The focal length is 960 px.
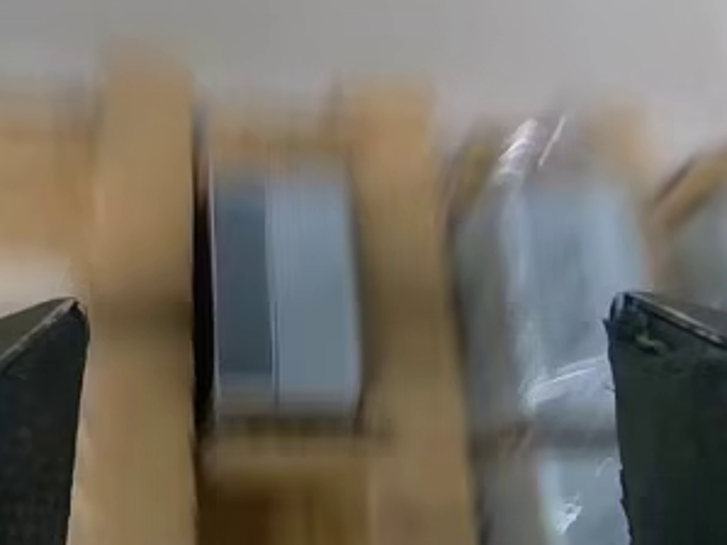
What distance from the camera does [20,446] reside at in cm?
7.5

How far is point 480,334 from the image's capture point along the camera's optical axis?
0.509ft

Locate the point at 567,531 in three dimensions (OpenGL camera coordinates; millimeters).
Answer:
(28, -36, -139)

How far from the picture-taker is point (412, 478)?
5.55 inches

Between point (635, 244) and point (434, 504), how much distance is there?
5.5cm

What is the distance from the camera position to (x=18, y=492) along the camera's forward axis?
74 millimetres

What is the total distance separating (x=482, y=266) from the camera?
0.16m

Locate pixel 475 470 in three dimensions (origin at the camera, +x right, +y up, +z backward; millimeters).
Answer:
(17, -30, -149)

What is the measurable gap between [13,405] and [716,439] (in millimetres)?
56

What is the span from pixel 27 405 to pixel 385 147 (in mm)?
95

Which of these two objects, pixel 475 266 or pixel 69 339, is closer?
pixel 69 339

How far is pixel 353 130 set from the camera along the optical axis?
0.16 m

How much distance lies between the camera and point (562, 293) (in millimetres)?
154

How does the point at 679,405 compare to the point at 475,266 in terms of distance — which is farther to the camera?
the point at 475,266

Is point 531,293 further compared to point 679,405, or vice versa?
point 531,293

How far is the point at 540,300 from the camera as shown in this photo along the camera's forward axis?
0.500ft

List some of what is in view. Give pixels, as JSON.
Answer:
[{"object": "tray", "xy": [139, 409]}]

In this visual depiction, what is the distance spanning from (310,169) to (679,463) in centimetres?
8.2
